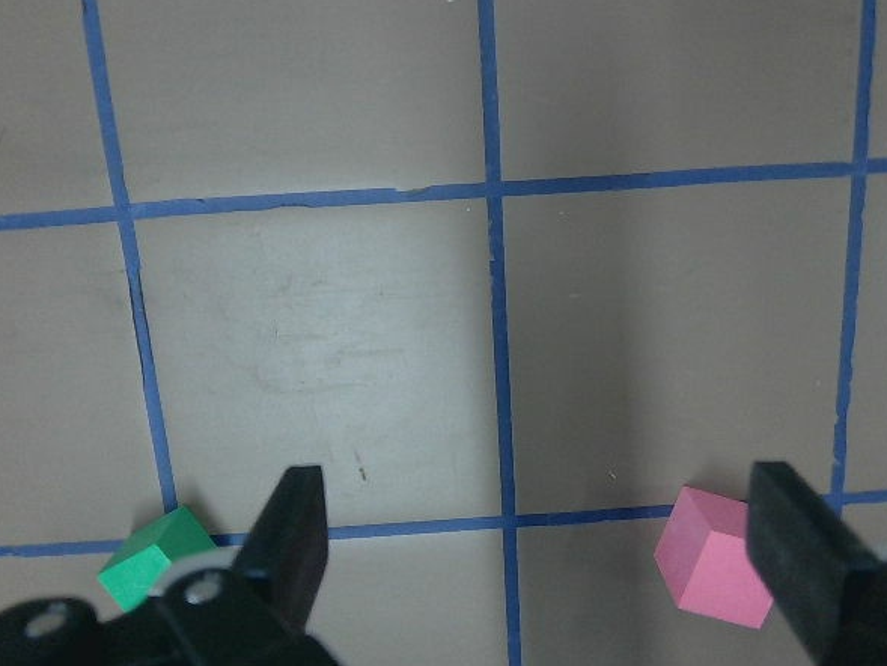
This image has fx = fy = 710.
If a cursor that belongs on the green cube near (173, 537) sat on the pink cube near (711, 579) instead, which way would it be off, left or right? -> right
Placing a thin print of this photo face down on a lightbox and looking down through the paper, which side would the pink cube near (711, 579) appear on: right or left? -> left
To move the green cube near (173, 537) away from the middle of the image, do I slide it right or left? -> left
